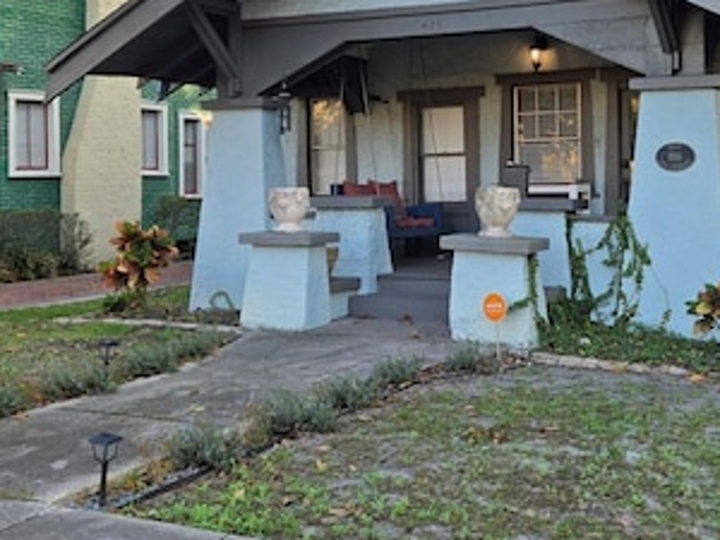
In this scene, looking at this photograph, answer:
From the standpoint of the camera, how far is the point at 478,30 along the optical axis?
8.86 meters

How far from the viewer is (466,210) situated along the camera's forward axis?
11.5 m

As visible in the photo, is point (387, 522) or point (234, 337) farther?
point (234, 337)

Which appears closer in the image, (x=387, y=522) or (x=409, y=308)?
(x=387, y=522)

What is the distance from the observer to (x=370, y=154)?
477 inches

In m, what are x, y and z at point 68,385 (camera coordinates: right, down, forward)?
(-1.92, 0.75, 6.75)

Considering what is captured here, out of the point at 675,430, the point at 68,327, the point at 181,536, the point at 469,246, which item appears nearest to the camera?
the point at 181,536

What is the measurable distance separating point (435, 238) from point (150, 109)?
30.4 feet

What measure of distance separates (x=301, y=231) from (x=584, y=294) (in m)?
2.74

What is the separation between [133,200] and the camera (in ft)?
60.7

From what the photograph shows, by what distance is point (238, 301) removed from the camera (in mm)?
10180

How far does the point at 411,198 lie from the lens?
38.9ft

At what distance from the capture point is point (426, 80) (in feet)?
38.1

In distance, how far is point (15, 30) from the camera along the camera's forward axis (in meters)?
16.5

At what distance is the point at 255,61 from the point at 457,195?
3.05 m

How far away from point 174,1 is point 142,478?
19.0 feet

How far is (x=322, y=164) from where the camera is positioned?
41.0 feet

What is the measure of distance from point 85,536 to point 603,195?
7653mm

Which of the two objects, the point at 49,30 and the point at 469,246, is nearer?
the point at 469,246

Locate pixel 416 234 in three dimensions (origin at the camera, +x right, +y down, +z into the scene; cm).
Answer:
(66, -42, 1080)

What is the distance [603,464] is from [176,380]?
348cm

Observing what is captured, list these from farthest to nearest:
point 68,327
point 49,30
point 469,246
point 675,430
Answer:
1. point 49,30
2. point 68,327
3. point 469,246
4. point 675,430

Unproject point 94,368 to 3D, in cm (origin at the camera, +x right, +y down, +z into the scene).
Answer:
(-183, 66, 702)
